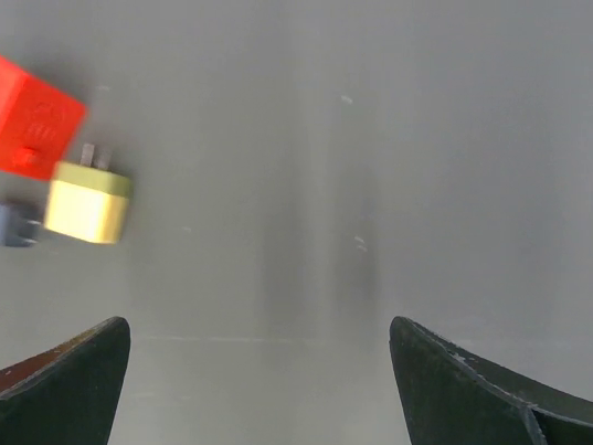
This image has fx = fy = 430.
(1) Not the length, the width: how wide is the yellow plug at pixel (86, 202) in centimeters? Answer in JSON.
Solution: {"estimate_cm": 4.9}
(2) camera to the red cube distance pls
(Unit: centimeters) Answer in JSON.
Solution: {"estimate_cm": 24.5}
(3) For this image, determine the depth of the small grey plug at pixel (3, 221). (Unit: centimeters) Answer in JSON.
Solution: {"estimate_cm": 28.5}
